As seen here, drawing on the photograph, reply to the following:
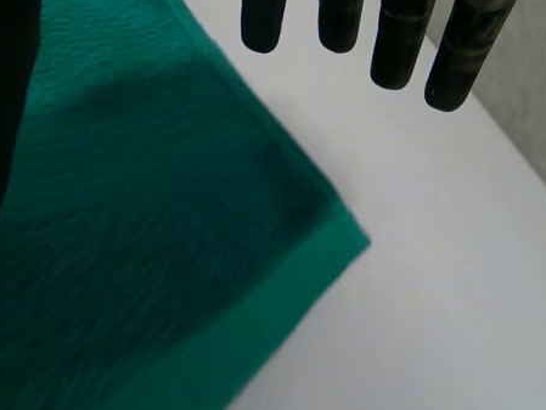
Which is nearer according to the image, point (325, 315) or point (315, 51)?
point (325, 315)

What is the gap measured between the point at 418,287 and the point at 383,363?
6.0 cm

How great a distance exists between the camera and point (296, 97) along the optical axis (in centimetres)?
27.5

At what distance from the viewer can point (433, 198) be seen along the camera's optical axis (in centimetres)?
31.8

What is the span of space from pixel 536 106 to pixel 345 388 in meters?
0.457

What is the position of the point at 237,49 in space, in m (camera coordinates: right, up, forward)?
(-0.019, 0.085, 0.264)

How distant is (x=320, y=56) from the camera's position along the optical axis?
1.074ft

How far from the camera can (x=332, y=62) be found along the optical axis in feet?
1.097

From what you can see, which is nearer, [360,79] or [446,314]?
[446,314]

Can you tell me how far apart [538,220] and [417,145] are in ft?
0.581

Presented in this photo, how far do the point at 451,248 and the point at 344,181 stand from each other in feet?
0.291

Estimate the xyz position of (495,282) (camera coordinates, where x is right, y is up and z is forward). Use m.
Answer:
(0.142, -0.050, 0.312)

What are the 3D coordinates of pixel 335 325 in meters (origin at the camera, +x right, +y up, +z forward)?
(0.025, -0.049, 0.194)

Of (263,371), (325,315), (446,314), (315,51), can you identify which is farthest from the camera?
(315,51)

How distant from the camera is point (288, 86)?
0.275m

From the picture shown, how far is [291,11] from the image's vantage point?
336 millimetres

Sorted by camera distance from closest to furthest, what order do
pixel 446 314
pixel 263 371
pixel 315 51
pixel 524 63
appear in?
pixel 263 371, pixel 446 314, pixel 315 51, pixel 524 63

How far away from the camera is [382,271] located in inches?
9.23

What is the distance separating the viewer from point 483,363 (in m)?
0.253

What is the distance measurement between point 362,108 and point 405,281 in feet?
0.430

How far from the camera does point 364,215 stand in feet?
0.826

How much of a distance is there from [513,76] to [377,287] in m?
0.400

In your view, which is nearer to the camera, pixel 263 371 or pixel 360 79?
pixel 263 371
